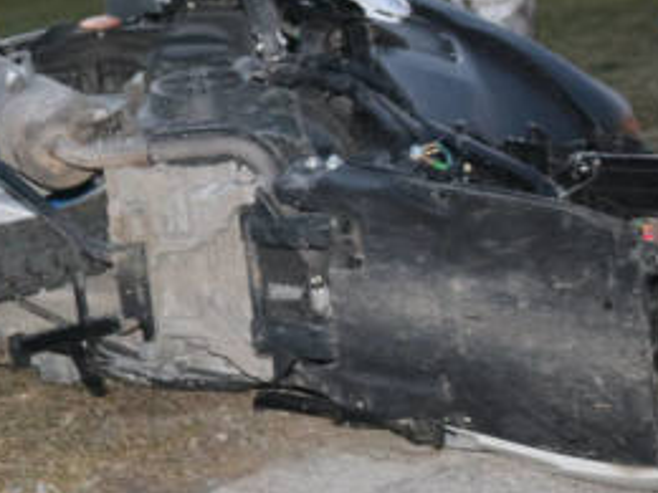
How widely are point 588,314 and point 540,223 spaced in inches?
7.4

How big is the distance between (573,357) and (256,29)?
132 centimetres

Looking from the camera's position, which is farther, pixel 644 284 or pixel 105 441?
pixel 105 441

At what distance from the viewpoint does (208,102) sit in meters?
3.58

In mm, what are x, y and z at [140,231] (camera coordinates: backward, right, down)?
(-3427, -402, -33)

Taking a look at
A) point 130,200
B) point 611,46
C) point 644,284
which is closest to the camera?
point 644,284

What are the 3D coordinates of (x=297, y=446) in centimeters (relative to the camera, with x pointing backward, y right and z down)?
(-371, -7, 46)

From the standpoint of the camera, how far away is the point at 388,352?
10.1 feet

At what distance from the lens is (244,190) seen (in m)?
3.34

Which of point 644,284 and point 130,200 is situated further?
point 130,200

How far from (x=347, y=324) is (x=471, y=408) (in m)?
0.29

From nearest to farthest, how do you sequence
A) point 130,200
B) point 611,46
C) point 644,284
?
point 644,284
point 130,200
point 611,46

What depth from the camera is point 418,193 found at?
306 centimetres

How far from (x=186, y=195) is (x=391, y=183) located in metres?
0.51

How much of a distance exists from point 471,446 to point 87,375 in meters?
0.89

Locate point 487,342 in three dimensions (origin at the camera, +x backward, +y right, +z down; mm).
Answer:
(-2984, 292, 177)

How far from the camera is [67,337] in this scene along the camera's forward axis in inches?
136

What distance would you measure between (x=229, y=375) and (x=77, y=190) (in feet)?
3.36

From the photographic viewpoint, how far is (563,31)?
10.5 meters

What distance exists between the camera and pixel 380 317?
3.08 m

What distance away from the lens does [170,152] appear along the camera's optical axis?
3.35 meters

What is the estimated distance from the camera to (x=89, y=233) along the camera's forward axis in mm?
3542
